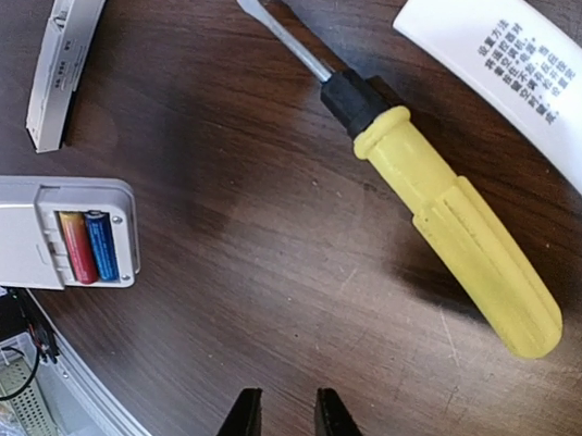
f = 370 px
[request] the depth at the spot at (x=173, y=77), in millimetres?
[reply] 151mm
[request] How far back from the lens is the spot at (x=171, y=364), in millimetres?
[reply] 217mm
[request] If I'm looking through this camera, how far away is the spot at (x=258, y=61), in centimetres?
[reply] 12.5cm
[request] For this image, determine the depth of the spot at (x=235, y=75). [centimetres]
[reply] 13.2cm
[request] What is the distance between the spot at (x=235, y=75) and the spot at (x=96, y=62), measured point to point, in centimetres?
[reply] 11.5cm
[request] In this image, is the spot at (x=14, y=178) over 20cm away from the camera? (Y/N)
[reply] N
